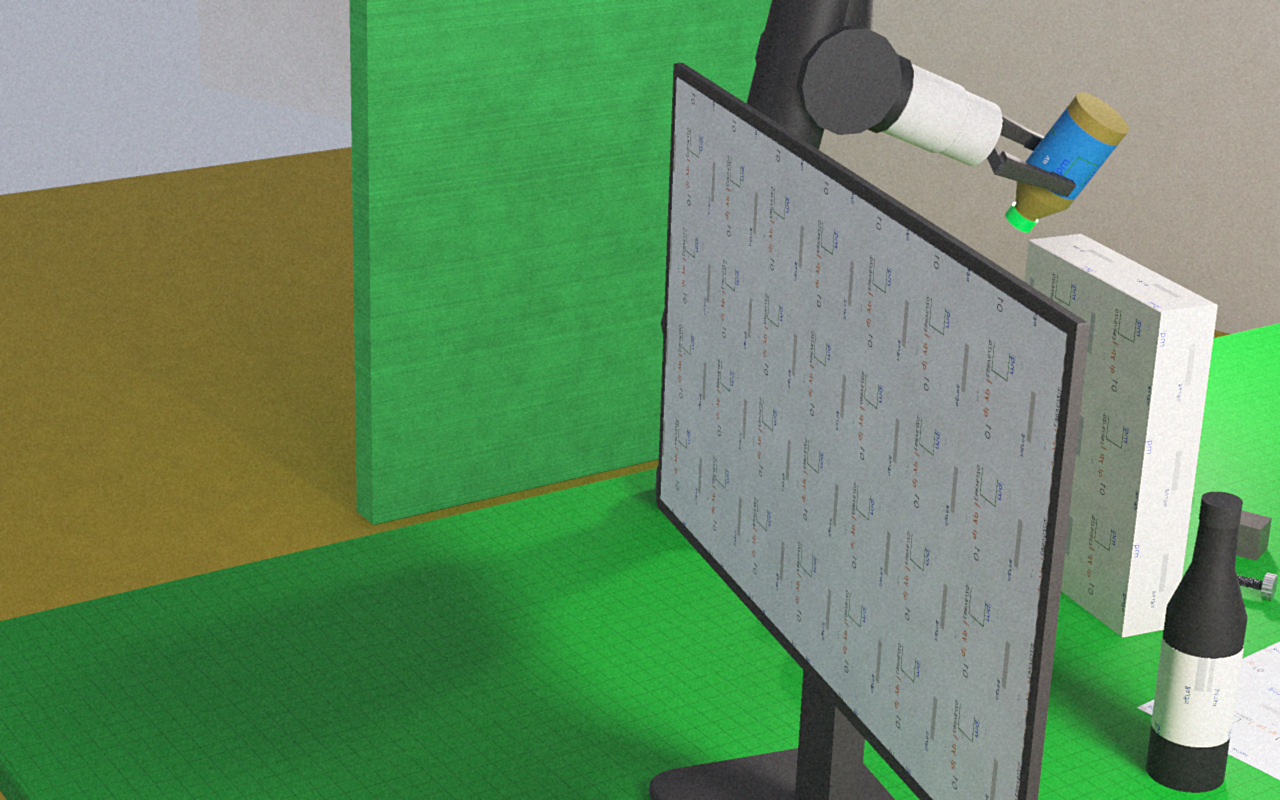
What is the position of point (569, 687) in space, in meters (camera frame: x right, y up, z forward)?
(-0.057, -0.233, 1.906)

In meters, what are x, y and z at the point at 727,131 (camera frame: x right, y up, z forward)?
(0.063, 0.193, 1.685)

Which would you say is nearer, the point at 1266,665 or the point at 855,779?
the point at 855,779

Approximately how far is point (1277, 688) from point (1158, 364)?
28.7 cm

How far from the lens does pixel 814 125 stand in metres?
2.101

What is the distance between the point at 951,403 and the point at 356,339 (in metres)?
2.920

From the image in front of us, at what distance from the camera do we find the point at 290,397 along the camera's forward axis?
4.895m

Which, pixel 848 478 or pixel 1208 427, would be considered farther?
pixel 1208 427

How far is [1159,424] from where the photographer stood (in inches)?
76.72

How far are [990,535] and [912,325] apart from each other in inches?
5.77

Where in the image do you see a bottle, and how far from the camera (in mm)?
[1068, 157], 2214 mm

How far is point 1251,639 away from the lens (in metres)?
2.023

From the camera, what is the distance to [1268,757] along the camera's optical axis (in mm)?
1837

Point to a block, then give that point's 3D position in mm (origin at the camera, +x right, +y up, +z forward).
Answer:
[1253,535], at (566, -125, 2164)

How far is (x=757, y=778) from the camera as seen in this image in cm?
176.5

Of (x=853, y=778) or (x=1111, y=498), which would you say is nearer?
(x=853, y=778)

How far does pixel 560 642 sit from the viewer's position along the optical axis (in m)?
1.978

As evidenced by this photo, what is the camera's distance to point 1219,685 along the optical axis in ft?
5.746

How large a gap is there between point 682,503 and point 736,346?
0.616 ft
